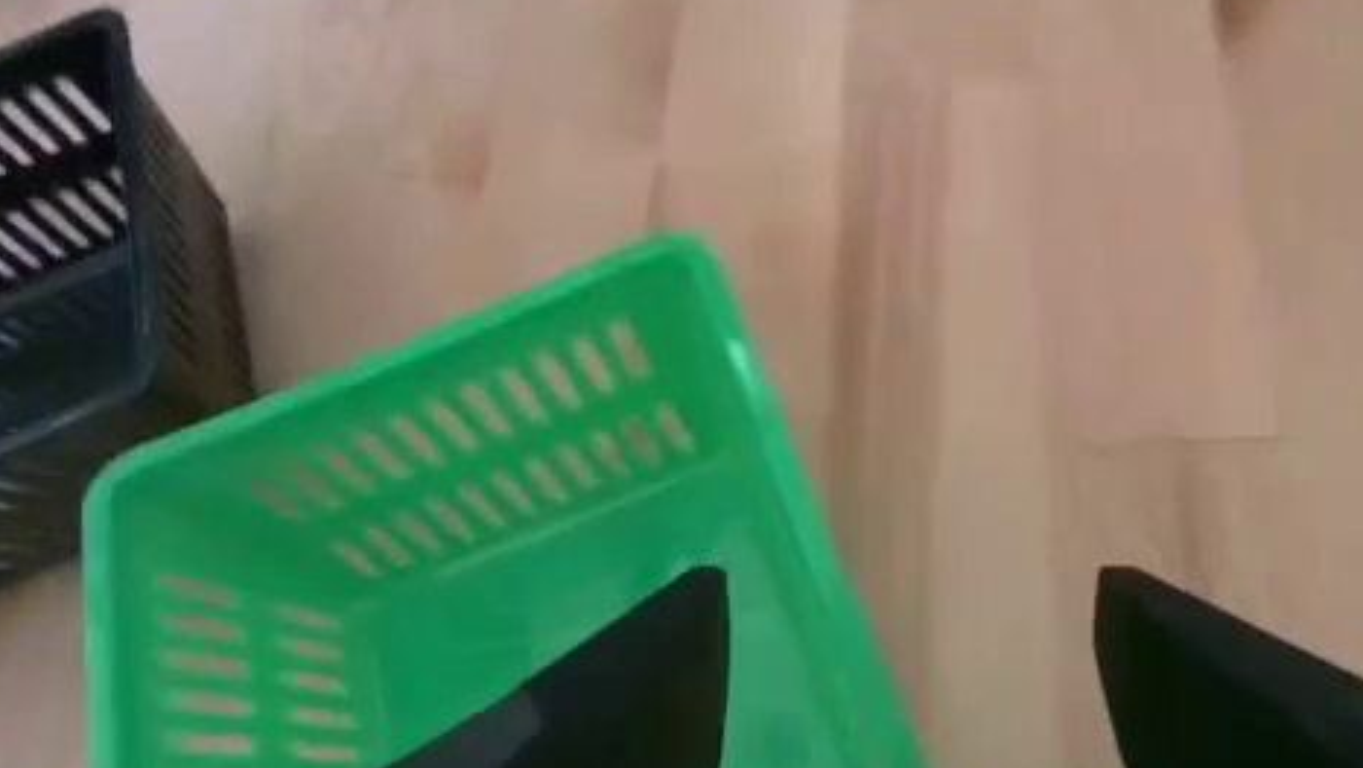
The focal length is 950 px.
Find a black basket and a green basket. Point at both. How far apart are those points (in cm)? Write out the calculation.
Black basket: at (62, 331), depth ≈ 24.9 cm
Green basket: at (375, 541), depth ≈ 19.5 cm
Gap in the image plane ≈ 12.1 cm
Depth gap = 24.9 - 19.5 = 5.4 cm
Straight-line distance = √(gap in the image plane² + depth gap²) = √(12.1² + 5.4²) = 13.3 cm
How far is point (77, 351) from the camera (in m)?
0.246
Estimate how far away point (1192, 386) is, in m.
0.204
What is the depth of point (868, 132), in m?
0.243
